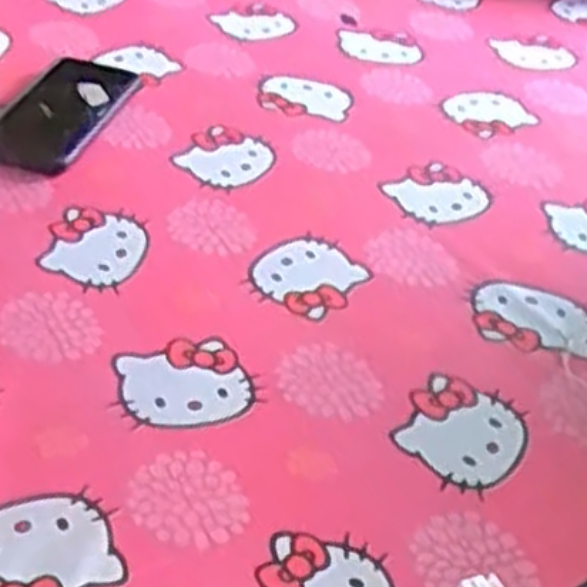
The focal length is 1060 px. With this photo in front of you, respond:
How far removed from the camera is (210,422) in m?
0.607

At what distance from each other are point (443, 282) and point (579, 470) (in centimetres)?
17.6

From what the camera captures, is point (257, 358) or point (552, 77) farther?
point (552, 77)

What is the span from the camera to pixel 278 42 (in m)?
1.023

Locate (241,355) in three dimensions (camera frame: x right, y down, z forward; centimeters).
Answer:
(-3.3, 3.8, 65.0)

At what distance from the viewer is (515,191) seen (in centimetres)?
84.7

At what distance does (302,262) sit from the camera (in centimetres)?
73.6

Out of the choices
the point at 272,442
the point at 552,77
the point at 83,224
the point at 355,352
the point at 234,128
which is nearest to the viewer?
the point at 272,442

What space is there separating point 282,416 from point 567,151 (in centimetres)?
42.5

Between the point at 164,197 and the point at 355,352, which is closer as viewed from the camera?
the point at 355,352

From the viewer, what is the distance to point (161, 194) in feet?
2.567

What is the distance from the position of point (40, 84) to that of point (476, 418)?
18.39 inches

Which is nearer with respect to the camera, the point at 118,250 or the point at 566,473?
the point at 566,473

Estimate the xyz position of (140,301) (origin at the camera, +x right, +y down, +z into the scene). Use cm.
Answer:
(-9.9, 0.5, 67.7)

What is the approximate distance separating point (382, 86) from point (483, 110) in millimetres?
93

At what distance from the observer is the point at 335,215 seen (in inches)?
31.11

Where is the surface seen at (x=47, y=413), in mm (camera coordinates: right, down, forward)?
(-139, 68, 587)

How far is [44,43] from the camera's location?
39.09 inches

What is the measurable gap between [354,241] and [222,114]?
0.614ft

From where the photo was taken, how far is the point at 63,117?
841 mm

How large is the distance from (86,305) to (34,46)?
0.399m

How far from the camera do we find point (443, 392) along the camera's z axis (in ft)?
2.113

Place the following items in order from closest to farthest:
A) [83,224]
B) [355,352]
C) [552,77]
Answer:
[355,352] → [83,224] → [552,77]
